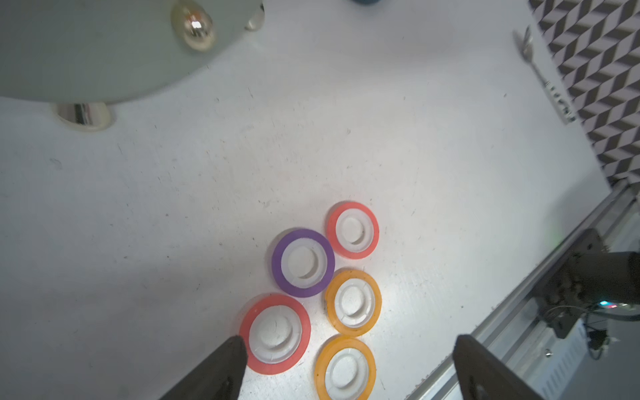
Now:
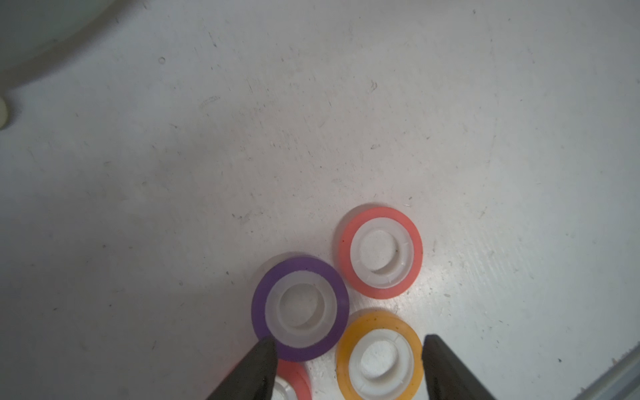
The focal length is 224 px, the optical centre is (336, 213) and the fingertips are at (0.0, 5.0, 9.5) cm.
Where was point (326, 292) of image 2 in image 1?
[320, 254]
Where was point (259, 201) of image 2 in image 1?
[276, 193]
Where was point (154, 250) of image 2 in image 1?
[203, 220]
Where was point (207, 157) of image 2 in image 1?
[243, 162]
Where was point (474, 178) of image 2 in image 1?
[407, 191]
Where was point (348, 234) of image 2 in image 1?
[333, 218]
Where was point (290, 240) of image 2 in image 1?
[296, 219]
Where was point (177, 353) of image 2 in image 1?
[215, 292]
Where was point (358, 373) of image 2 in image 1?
[340, 308]
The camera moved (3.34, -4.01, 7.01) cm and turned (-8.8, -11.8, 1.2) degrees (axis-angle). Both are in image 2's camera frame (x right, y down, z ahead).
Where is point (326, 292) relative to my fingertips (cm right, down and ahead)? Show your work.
In image 1: (320, 254)
Lens distortion: small
With the camera's turn undone = (320, 254) rotated by (8.8, 11.8, -1.2) degrees = (367, 219)
Parallax in y = 219 - 292 = -73 px
Pixels from centre = 219 - 213 = 6 px
Depth = (focal length * move down - pixels from centre * move ahead) / parallax = (224 * (-4.01) - 6 * 7.01) / (-73) = (-898.24 - 42.06) / (-73) = -940.3 / (-73) = 12.9 cm
Right of the camera: about -0.6 cm
Down from the camera: about 4.3 cm
From the fingertips = (right, down, depth) - fingertips = (-0.6, 4.3, 12.9) - (0.0, 5.0, 9.5) = (-0.6, -0.7, 3.4) cm
Between the fingers? no
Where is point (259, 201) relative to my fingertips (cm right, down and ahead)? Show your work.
In image 1: (276, 193)
Lens distortion: small
With the camera's turn undone = (276, 193) rotated by (8.8, 11.8, -1.2) degrees = (322, 160)
Parallax in x = 322 - 259 = 63 px
Pixels from centre = 322 - 336 = -14 px
Depth = (focal length * move right - pixels from centre * move ahead) / parallax = (224 * 3.34 - (-14) * 7.01) / 63 = (748.16 - (-98.14)) / 63 = 846.3 / 63 = 13.4 cm
Right of the camera = (x - centre x) * depth / focal length = (259 - 336) * 13.4 / 224 = -4.6 cm
Down from the camera = (y - centre y) * depth / focal length = (201 - 213) * 13.4 / 224 = -0.7 cm
From the fingertips = (right, down, depth) - fingertips = (-4.6, -0.7, 13.4) - (0.0, 5.0, 9.5) = (-4.6, -5.7, 3.9) cm
Between the fingers? no
